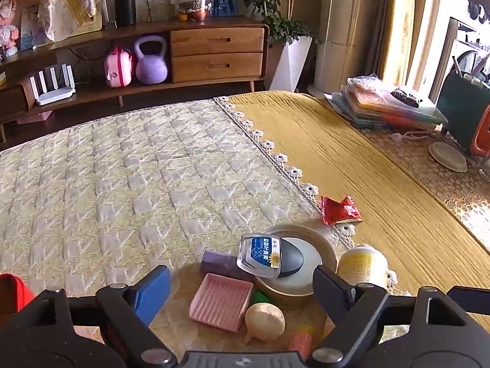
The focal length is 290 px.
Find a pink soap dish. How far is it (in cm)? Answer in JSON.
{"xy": [220, 307], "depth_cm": 22.3}
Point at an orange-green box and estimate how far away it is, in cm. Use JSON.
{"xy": [487, 123], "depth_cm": 38.2}
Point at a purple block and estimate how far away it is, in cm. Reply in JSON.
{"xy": [220, 262], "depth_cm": 24.5}
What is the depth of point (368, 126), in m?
0.484
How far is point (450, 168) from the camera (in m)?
0.411
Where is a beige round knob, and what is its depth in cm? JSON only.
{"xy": [265, 320], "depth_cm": 19.9}
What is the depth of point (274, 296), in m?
0.221
